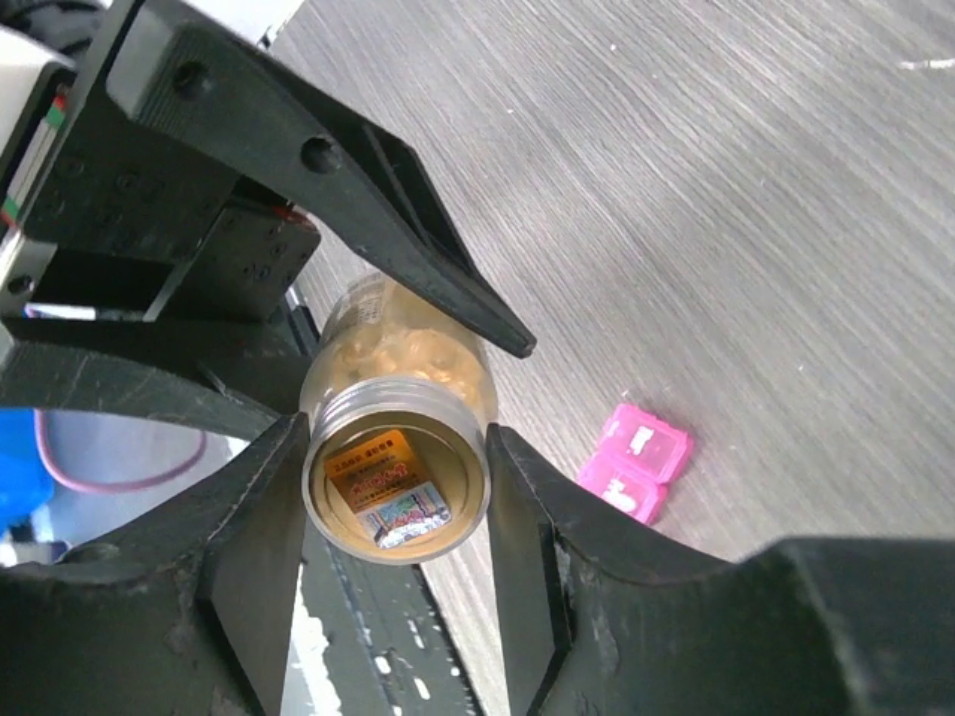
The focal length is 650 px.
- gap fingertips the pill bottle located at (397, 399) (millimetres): 17
